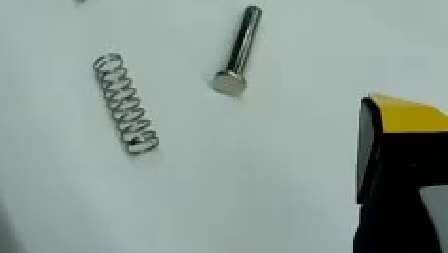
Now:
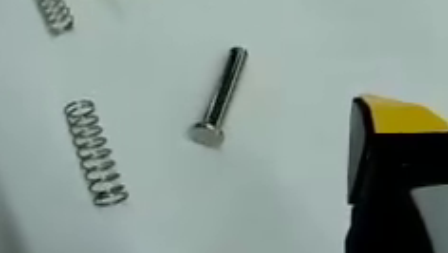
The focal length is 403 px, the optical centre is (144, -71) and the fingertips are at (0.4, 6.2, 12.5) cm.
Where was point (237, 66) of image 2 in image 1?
[253, 23]
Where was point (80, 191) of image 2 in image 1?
[112, 140]
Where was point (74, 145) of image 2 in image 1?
[104, 98]
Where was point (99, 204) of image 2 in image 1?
[131, 152]
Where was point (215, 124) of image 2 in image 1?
[237, 72]
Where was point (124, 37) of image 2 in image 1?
[145, 0]
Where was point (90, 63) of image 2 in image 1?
[114, 25]
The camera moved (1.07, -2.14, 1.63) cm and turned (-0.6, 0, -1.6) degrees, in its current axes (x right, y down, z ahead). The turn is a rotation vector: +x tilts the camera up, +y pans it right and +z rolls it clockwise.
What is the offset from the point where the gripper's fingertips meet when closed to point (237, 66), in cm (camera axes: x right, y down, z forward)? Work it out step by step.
Match in image 1: (253, 23)
Lens distortion: too large to triangulate
Depth by eye ≈ 20.4 cm
Right of the camera ≈ 5.0 cm
Down from the camera ≈ 7.4 cm
From the fingertips = (right, down, depth) - fingertips = (5.0, 7.4, 20.4) - (0.4, 6.2, 12.5) = (4.6, 1.2, 7.9) cm
Is that point where the fingertips would close? no
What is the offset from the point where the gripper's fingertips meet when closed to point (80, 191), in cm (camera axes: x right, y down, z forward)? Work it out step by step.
Match in image 1: (112, 140)
Lens distortion: too large to triangulate
Depth by eye ≈ 15.1 cm
Right of the camera ≈ -2.9 cm
Down from the camera ≈ 11.7 cm
From the fingertips = (right, down, depth) - fingertips = (-2.9, 11.7, 15.1) - (0.4, 6.2, 12.5) = (-3.3, 5.5, 2.6) cm
Is that point where the fingertips would close? no
